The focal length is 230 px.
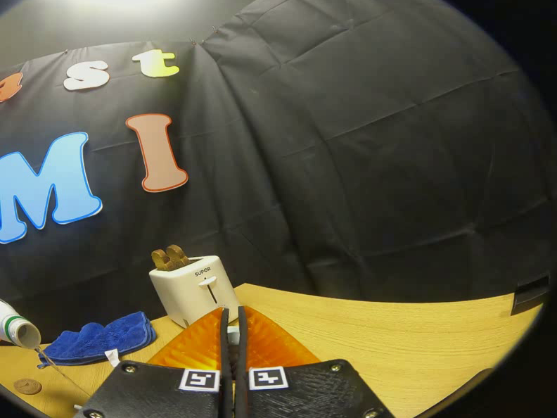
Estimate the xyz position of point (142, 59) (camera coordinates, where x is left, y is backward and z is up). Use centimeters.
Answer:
(46.1, -54.9, 66.0)

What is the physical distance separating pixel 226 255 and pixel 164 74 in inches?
28.86

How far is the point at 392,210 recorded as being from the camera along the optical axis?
1.224ft

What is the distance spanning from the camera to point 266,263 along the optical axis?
541 mm

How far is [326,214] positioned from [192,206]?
1.031 ft

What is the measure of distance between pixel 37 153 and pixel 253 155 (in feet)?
1.82

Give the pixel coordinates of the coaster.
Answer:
(27, 386)

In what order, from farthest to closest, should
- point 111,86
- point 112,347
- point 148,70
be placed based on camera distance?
1. point 148,70
2. point 111,86
3. point 112,347

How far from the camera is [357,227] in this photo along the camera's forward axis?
0.42 meters

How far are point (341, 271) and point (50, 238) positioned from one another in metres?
0.60

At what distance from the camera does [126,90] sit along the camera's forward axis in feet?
1.54

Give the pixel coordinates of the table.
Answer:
(408, 346)

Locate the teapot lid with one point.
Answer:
(233, 334)

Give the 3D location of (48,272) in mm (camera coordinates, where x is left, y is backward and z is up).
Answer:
(425, -237, -144)

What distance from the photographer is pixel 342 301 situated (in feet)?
0.92

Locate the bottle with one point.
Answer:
[1, 318]

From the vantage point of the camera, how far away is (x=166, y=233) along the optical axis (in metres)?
0.45

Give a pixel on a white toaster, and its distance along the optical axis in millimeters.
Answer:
(193, 288), 274 millimeters

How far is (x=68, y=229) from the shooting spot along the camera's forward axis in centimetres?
29.1

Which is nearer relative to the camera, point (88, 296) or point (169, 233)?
point (88, 296)

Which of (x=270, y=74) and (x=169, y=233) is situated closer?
(x=169, y=233)

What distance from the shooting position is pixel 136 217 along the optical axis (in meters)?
0.41
